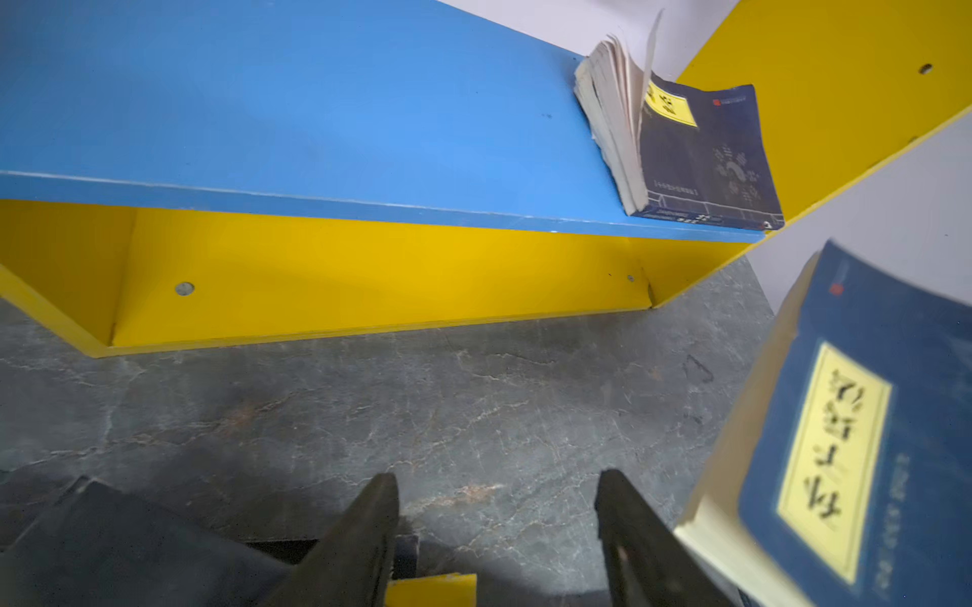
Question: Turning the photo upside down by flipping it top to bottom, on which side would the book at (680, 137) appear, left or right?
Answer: right

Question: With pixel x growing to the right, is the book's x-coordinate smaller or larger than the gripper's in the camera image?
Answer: larger

